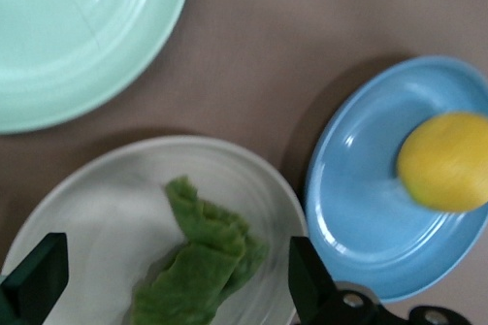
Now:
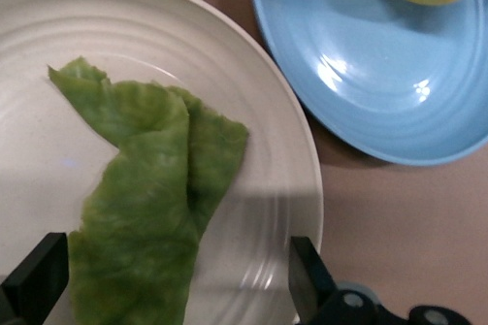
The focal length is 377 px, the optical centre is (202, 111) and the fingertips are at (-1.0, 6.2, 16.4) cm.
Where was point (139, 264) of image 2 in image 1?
[178, 317]
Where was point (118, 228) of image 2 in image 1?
[174, 294]
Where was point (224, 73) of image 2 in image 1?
[268, 207]
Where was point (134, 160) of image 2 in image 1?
[199, 258]
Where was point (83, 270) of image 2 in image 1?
[141, 307]
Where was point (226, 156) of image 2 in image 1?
[252, 265]
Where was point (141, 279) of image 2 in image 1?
out of view
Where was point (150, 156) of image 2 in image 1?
[211, 264]
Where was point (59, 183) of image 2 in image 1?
[145, 249]
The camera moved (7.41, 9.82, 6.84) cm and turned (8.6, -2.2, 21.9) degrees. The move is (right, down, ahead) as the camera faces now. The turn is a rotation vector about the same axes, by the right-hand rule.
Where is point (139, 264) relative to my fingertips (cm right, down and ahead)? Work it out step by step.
In image 1: (178, 317)
Lens distortion: small
Corrected for the turn = (178, 317) rotated by (-8.6, 2.2, -21.9) degrees = (289, 387)
Shift in x = 289 - 139 = 150 px
Pixels from centre = 289 - 202 = 87 px
Depth = (focal length * move right - pixels from centre * move ahead) / shift = (377 * 7.41 - 87 * 6.84) / 150 = (2793.57 - 595.08) / 150 = 2198.49 / 150 = 14.7 cm
Right of the camera = (x - centre x) * depth / focal length = (139 - 202) * 14.7 / 377 = -2.5 cm
Down from the camera = (y - centre y) * depth / focal length = (264 - 111) * 14.7 / 377 = 6.0 cm
Offset = (right, down, depth) - fingertips = (-2.5, 6.0, 14.7) - (-1.0, 6.2, 16.4) = (-1.5, -0.2, -1.7) cm
Between the fingers? yes
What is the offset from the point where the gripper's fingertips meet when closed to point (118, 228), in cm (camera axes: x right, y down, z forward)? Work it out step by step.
In image 1: (174, 294)
Lens distortion: small
Corrected for the turn = (174, 294) rotated by (-8.6, 2.2, -21.9) degrees = (274, 363)
Shift in x = 274 - 118 = 156 px
Pixels from centre = 274 - 202 = 72 px
Depth = (focal length * move right - pixels from centre * move ahead) / shift = (377 * 7.41 - 72 * 6.84) / 156 = (2793.57 - 492.48) / 156 = 2301.09 / 156 = 14.8 cm
Right of the camera = (x - centre x) * depth / focal length = (118 - 202) * 14.8 / 377 = -3.3 cm
Down from the camera = (y - centre y) * depth / focal length = (228 - 111) * 14.8 / 377 = 4.6 cm
Offset = (right, down, depth) - fingertips = (-3.3, 4.6, 14.8) - (-1.0, 6.2, 16.4) = (-2.3, -1.6, -1.6) cm
Between the fingers? no
